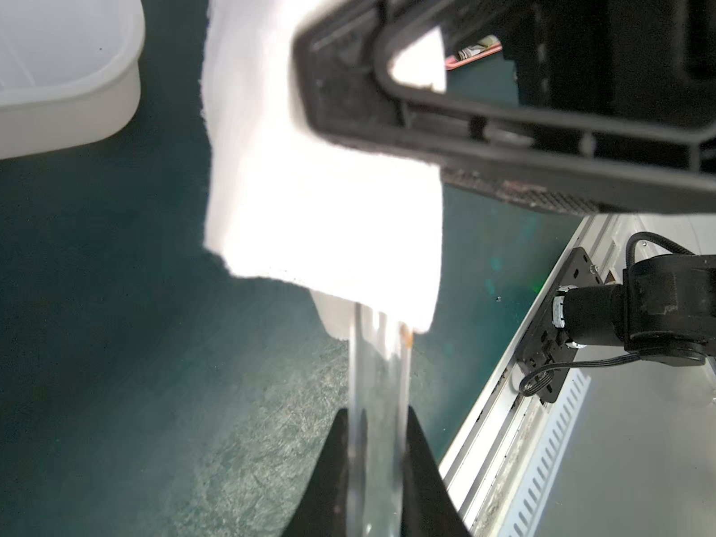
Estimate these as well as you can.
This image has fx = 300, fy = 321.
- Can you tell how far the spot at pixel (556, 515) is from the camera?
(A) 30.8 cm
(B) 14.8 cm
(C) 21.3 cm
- A
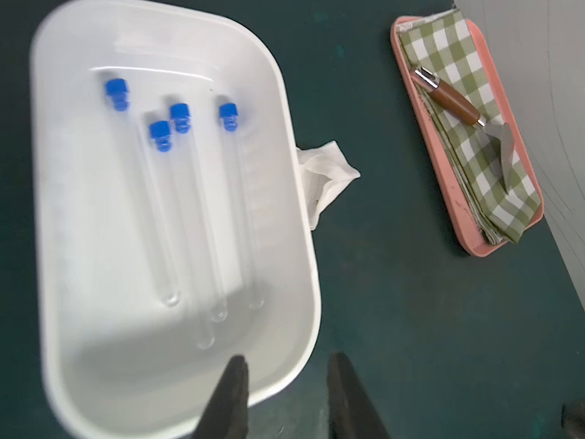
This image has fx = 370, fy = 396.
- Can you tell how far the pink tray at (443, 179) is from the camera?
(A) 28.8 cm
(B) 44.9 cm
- B
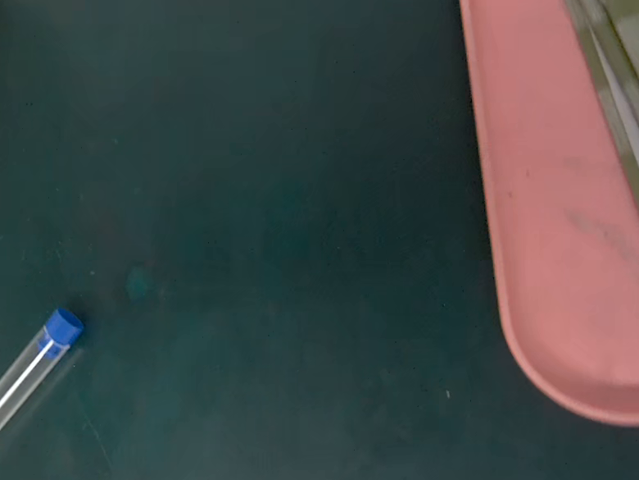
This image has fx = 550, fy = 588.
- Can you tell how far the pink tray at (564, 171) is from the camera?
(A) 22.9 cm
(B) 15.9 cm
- A
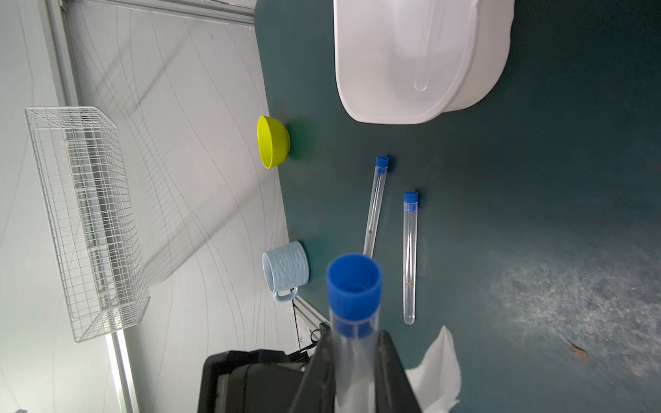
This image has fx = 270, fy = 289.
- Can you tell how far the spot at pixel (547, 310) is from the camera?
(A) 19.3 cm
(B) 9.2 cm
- A
